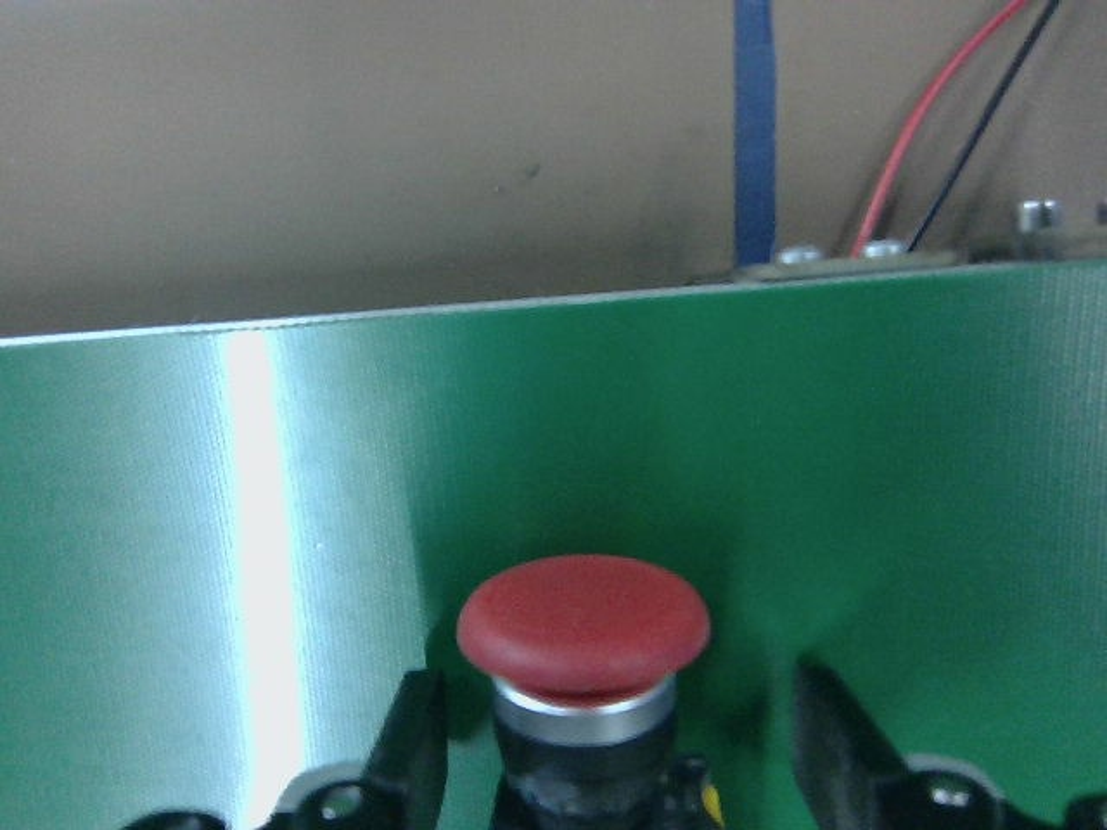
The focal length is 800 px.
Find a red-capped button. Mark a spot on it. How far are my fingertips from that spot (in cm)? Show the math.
Where the fingertips would meet: at (616, 706), depth ≈ 16.0 cm
Red-capped button: at (582, 630), depth ≈ 12.5 cm
Forward = object depth - fingertip depth = 12.5 - 16.0 = -3.5 cm
Right of the fingertips ≈ -0.8 cm
Down from the fingertips ≈ -2.5 cm
Total distance = sqrt(forward^2 + right^2 + down^2) = sqrt((-3.5)^2 + (-0.8)^2 + (-2.5)^2) = 4.4 cm
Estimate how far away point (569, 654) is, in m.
0.121
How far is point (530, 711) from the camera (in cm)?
12.4
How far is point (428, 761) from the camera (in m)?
0.126
